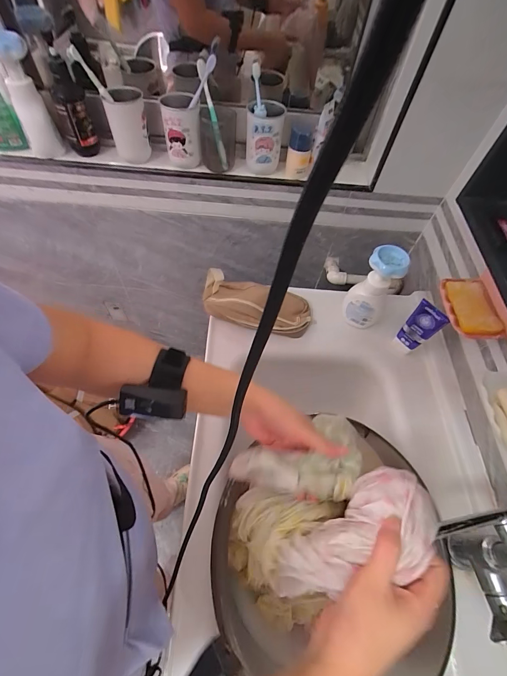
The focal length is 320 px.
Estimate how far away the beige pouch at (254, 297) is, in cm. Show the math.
Opposite edges: (204, 289), (311, 323)
Real size: about 24.7 cm
Size in the image = sqrt((311 - 204)^2 + (323 - 289)^2) = 112 px
Depth = focal length * real size / size in the image = 320 * 24.7 / 112 = 70.6 cm
